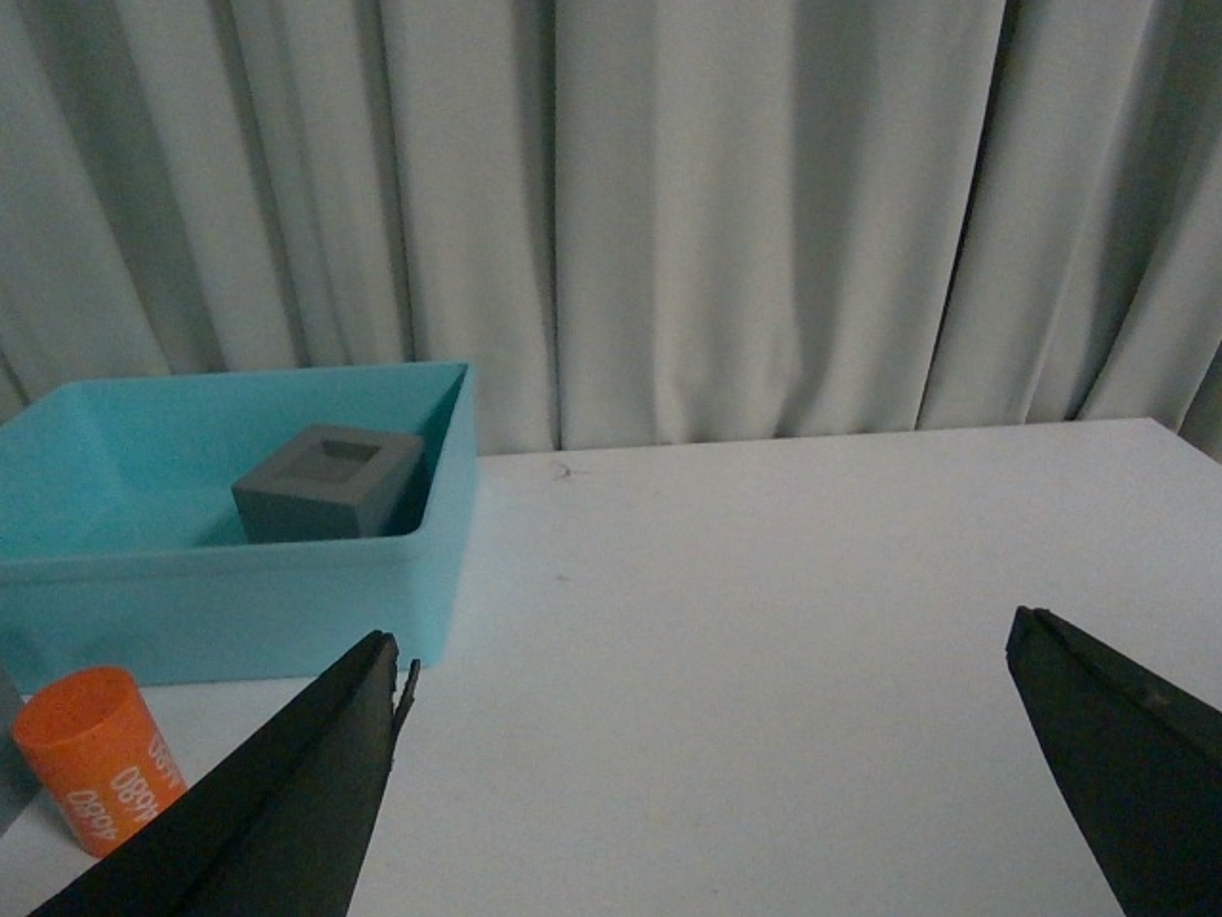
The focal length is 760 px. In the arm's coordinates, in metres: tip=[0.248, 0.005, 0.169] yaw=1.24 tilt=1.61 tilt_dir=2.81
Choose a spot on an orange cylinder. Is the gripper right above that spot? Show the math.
Orange cylinder: at (96, 755)
Where the gripper would land: below the picture
Error right in the picture ~ -0.243 m
Error up in the picture ~ 0.156 m
Picture right, in the arm's axes = (cos(yaw), sin(yaw)) = (cos(1.24), sin(1.24)) = (0.325, 0.946)
Picture up, in the arm's axes = (-sin(yaw), cos(yaw)) = (-0.946, 0.325)
Move = error right * picture right + error up * picture up = -0.243 * (0.325, 0.946) + 0.156 * (-0.946, 0.325) = (-0.227, -0.179) m
Goal = tip + move = (0.248, 0.005) + (-0.227, -0.179) = (0.021, -0.174) m
Length of the move = sqrt((-0.227)**2 + (-0.179)**2) = 0.289 m
Lined up (within 0.02 m)? 0.289 >= 0.02, so no
